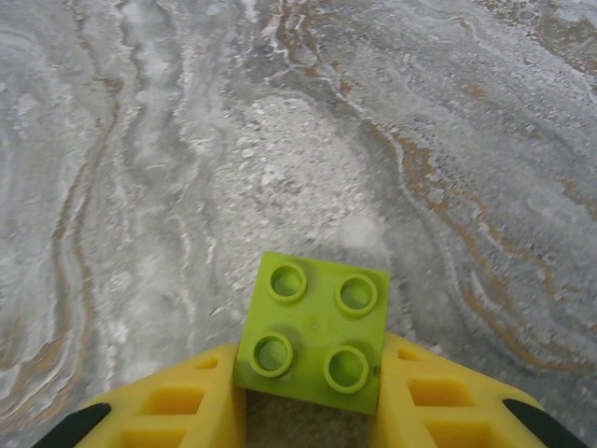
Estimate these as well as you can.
Are the camera and the surface at x=496, y=134 separated by more than 30 cm? (yes/no) No.
Are the camera and the single lime-green four-stud brick at x=315, y=331 separated by more than 10 cm? (yes/no) No.
Are the camera and the surface at x=531, y=48 separated by more than 40 cm? (yes/no) No.
Are the camera and the surface at x=163, y=24 separated by more than 25 cm? (yes/no) No.
Are the camera and the surface at x=524, y=229 separated by more than 24 cm? (yes/no) No.
Are the camera and the surface at x=582, y=243 separated by more than 6.2 cm? (yes/no) Yes.
Say the depth of the surface at x=508, y=109. (in centimeters) A rough figure will do. Approx. 13 cm.
Tell me the distance from the viewpoint to the surface at x=220, y=250. (in centimeters) A rough figure will do. Approx. 11 cm.
